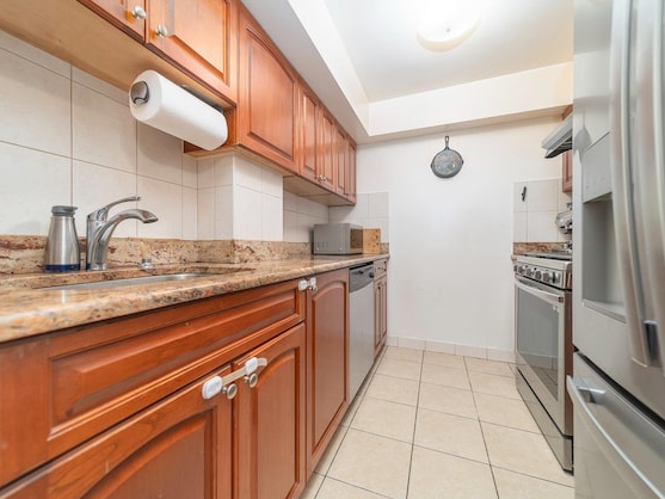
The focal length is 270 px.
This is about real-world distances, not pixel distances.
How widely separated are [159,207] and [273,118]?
703 millimetres

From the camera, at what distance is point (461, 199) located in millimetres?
2435

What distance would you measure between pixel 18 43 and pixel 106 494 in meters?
1.19

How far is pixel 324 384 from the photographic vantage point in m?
1.16

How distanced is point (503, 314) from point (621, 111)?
2291 millimetres

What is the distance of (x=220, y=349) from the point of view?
0.62 meters

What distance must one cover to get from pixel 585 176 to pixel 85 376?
3.55 feet

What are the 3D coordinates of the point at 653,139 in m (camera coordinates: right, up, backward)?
(0.44, 0.15, -0.38)

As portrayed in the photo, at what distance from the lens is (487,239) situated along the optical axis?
237 cm

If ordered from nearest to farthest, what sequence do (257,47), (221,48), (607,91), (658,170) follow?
1. (658,170)
2. (607,91)
3. (221,48)
4. (257,47)

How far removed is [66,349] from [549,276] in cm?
170

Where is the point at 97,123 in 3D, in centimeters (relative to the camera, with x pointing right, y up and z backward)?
(-84, 45, -96)

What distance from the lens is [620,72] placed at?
424mm

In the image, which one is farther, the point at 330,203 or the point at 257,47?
the point at 330,203

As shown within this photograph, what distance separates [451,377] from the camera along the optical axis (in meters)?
2.01

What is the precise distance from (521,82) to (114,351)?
9.37ft

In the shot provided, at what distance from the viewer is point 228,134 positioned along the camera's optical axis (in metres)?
1.18

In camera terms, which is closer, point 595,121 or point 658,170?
point 658,170

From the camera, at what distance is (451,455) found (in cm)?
127

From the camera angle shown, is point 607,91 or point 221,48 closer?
point 607,91

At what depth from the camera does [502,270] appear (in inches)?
91.8

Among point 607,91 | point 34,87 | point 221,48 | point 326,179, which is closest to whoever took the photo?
point 607,91

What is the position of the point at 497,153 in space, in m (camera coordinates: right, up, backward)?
(1.41, 0.83, -2.35)
